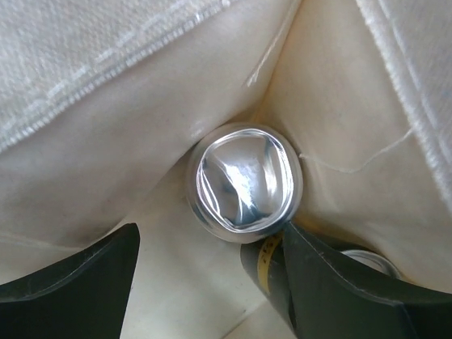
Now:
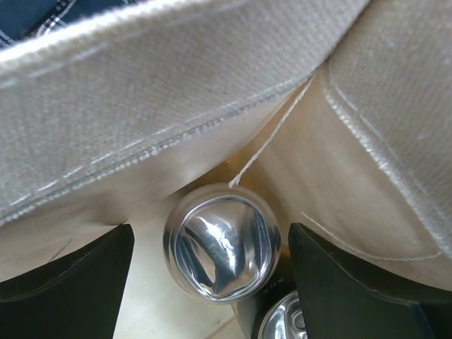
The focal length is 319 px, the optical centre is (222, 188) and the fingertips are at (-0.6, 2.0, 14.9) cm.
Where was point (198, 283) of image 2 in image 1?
[222, 218]
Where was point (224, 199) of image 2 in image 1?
[243, 133]
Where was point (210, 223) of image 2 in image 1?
[231, 155]
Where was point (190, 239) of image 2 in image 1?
[212, 172]
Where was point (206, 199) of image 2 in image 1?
[225, 134]
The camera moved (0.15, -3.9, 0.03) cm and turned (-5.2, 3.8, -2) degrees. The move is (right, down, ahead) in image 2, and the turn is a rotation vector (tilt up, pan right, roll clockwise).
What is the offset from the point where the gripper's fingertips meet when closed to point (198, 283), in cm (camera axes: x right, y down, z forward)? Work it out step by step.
Same point in image 1: (222, 218)
Lens distortion: small
Without the rotation = (222, 218) rotated by (5.2, -3.8, 2) degrees = (200, 189)
Parallax in y = 189 - 283 = -94 px
Pixels from centre = 189 - 188 = 1 px
Depth = (focal length · move down - pixels from centre · move ahead) / parallax = (319 · (-3.9) - 1 · 0.03) / (-94) = (-1244.1 - 0.03) / (-94) = -1244.13 / (-94) = 13.2 cm
Right of the camera = (x - centre x) · depth / focal length = (198 - 222) · 13.2 / 319 = -1.0 cm
Down from the camera = (y - centre y) · depth / focal length = (283 - 188) · 13.2 / 319 = 3.9 cm
From the fingertips = (right, down, depth) - fingertips = (-1.0, 3.9, 13.2) - (-0.6, 2.0, 14.9) = (-0.4, 1.9, -1.7) cm
Is that point where the fingertips would close? maybe
